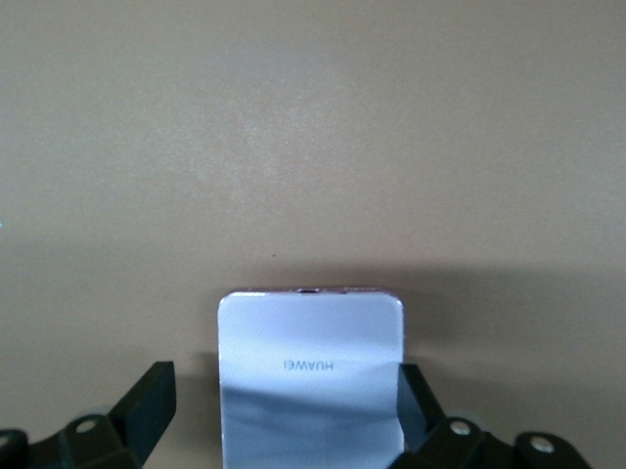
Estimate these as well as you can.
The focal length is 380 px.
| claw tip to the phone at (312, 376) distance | 17mm |
